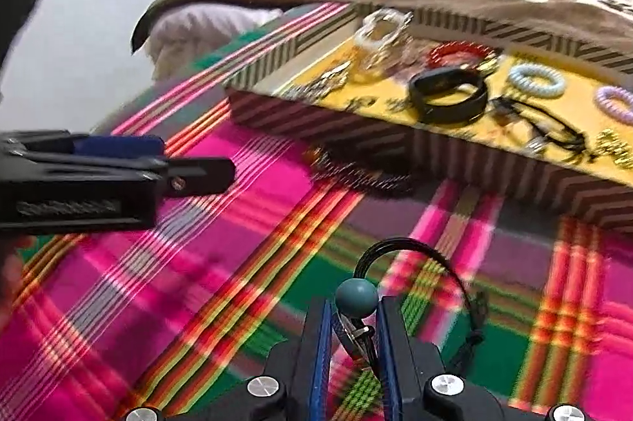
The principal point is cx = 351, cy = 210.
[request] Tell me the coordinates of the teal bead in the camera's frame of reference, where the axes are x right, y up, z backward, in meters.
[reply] [0.001, -0.026, -0.117]
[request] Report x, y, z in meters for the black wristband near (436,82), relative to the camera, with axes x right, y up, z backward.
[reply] [0.068, 0.101, -0.295]
